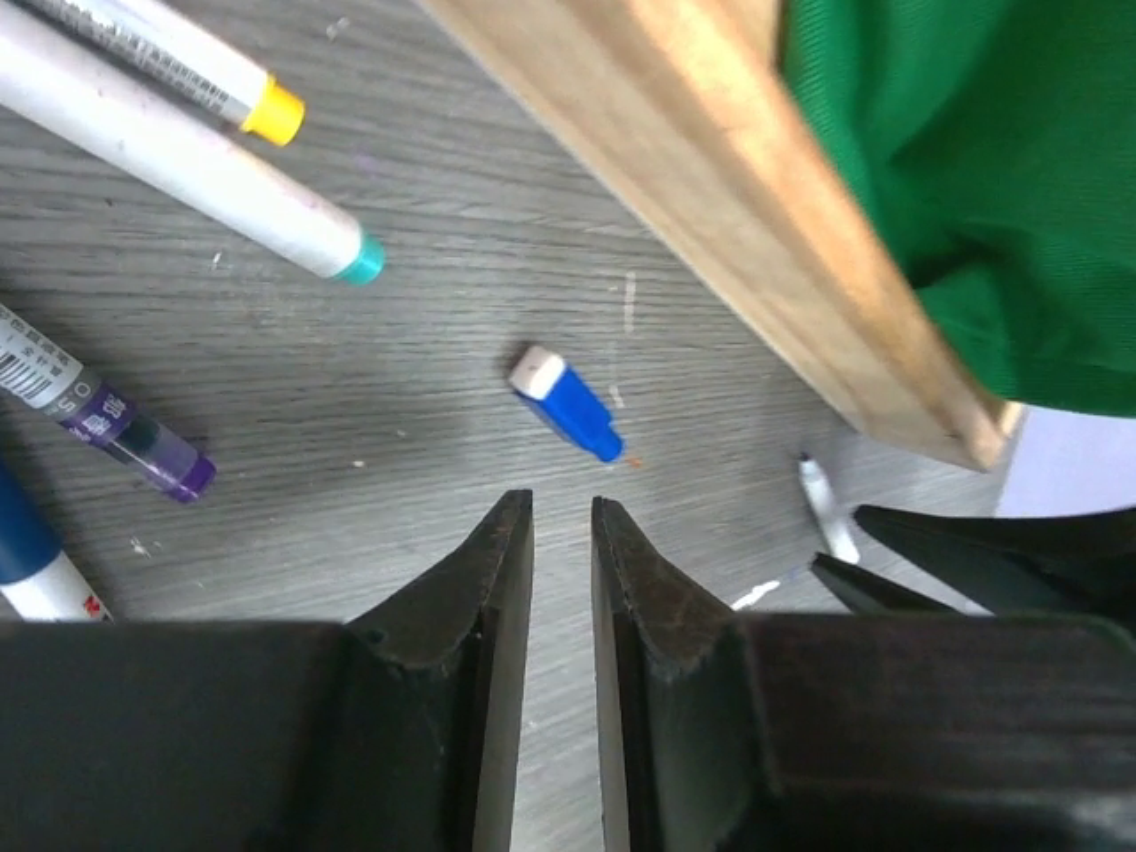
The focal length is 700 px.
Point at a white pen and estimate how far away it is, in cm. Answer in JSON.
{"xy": [57, 84], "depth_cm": 9.8}
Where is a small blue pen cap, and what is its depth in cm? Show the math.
Pixel: (542, 377)
Edges: (553, 424), (588, 387)
Size in pixels = √((588 - 553)² + (424 - 387)²) = 51 px
True size ≈ 1.3 cm
Depth = focal length · true size / size in pixels = 700 · 1.3 / 51 = 17.8 cm
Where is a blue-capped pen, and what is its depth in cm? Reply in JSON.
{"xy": [41, 584], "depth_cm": 11.3}
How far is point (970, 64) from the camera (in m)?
0.193
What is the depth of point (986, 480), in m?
0.435
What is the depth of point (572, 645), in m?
0.219
